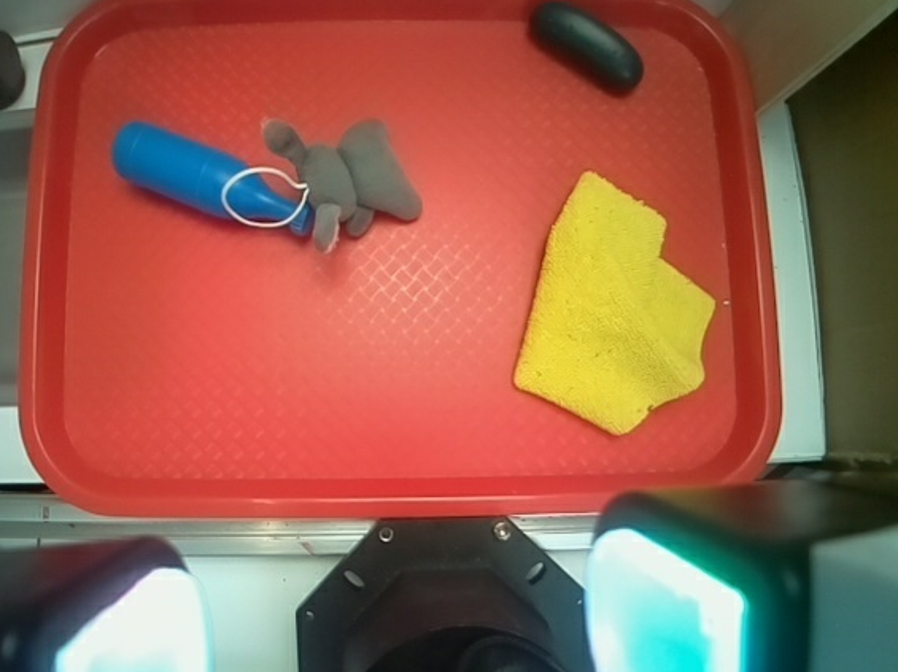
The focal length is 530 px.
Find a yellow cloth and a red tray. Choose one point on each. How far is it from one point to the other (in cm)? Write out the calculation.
Yellow cloth: at (612, 305), depth ≈ 27.0 cm
Red tray: at (399, 456), depth ≈ 28.0 cm
Difference across the image ≈ 13.6 cm
Depth difference = 28.0 - 27.0 = 1.0 cm
Total distance = √(difference across the image² + depth difference²) = √(13.6² + 1.0²) = 13.6 cm
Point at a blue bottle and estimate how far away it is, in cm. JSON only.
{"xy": [193, 173], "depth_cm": 25.7}
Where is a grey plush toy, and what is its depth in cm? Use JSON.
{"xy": [352, 177], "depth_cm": 25.9}
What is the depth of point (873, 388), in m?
0.263
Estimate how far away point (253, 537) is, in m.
0.278
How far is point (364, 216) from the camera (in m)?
0.274
